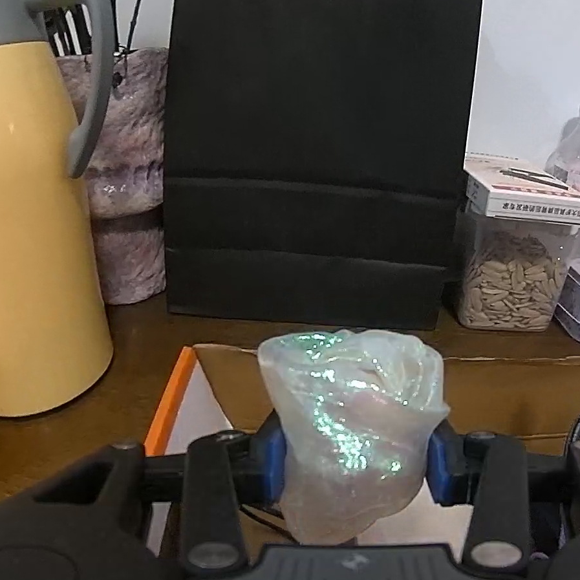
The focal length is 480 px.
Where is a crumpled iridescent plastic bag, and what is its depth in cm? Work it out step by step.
Position in the image: (353, 429)
Edges: (286, 442), (442, 420)
Size in the image = √((442 - 286)² + (442 - 420)²) = 158 px
True size ≈ 4.1 cm
Depth = focal length · true size / size in the image = 480 · 4.1 / 158 = 12.5 cm
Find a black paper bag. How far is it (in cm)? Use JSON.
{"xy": [317, 132], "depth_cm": 37.3}
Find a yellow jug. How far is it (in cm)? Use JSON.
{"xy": [7, 196], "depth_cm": 22.8}
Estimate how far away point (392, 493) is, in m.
0.119
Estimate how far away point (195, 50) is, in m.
0.338
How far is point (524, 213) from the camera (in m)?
0.351
